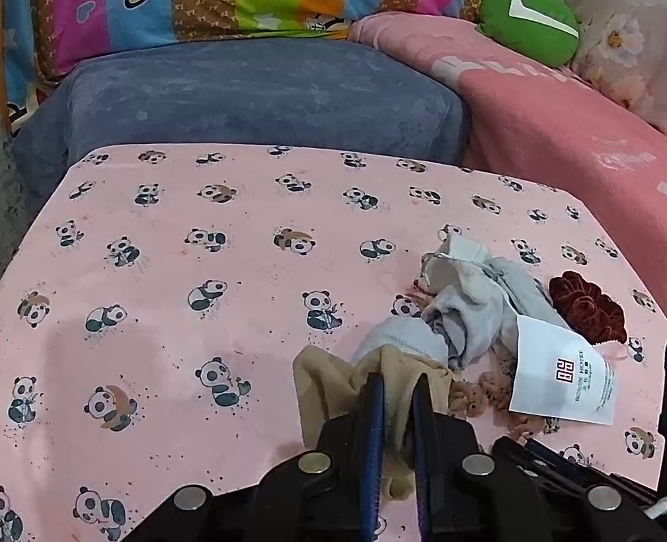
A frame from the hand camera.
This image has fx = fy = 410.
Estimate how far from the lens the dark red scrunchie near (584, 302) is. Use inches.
Depth: 11.4 inches.

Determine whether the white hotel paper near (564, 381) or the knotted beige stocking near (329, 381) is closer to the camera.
The knotted beige stocking, it seems.

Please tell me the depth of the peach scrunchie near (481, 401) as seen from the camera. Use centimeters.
The peach scrunchie near (481, 401) sits about 24.8 centimeters away.

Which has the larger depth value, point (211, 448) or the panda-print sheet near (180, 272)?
The panda-print sheet near (180, 272) is further away.

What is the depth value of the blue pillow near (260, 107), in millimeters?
Depth: 529 millimeters.

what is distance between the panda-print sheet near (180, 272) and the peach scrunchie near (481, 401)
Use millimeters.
Looks like 236 millimeters.

